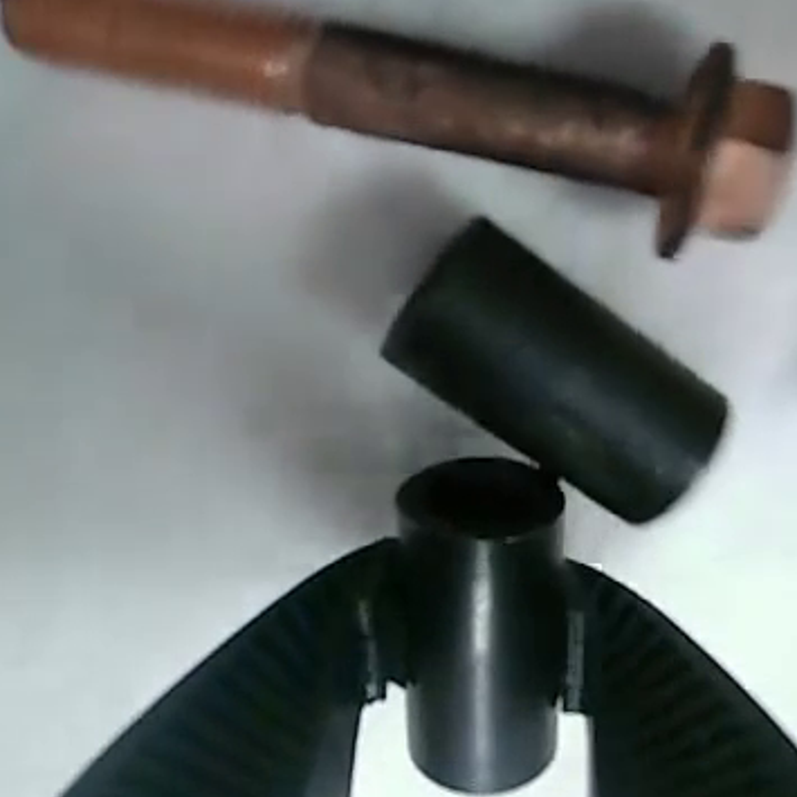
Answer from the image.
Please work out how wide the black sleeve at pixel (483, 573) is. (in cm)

2.1 centimeters

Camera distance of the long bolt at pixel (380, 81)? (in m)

0.098 meters

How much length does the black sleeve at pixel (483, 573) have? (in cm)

3.8 centimeters

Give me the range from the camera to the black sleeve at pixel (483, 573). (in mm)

105 millimeters

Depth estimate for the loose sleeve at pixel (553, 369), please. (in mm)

103 millimeters

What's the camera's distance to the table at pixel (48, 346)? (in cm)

11.5 centimeters

